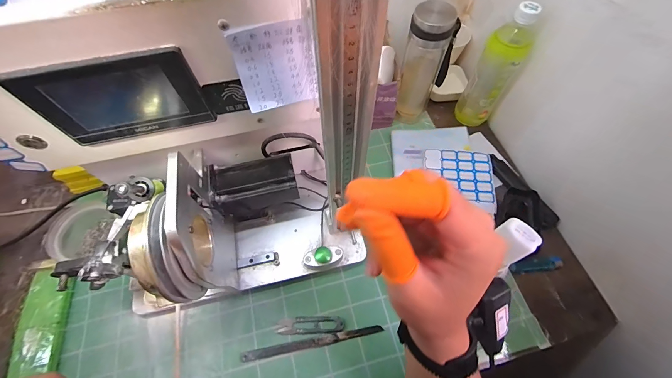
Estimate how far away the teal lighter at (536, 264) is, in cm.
44.2
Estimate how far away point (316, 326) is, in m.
0.404
